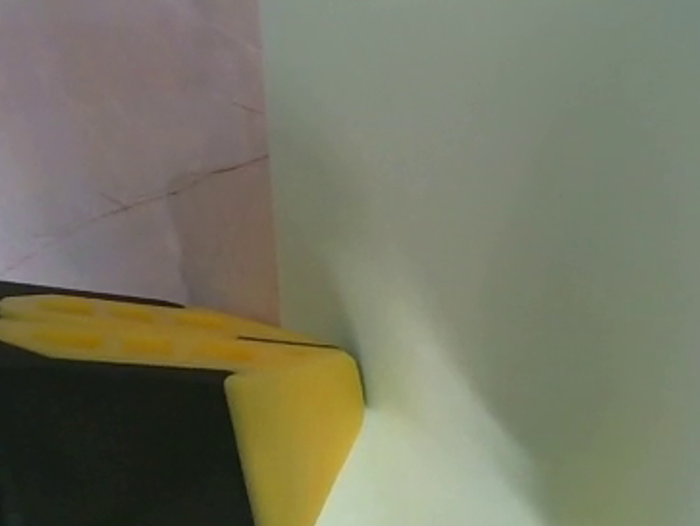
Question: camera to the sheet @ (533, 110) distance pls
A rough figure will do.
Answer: 11 centimeters

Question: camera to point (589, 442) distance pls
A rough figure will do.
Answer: 12 centimeters

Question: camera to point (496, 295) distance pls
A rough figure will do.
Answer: 12 centimeters

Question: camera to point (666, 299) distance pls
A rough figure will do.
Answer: 11 centimeters

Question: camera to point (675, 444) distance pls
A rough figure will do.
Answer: 11 centimeters

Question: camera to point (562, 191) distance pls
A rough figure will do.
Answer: 11 centimeters

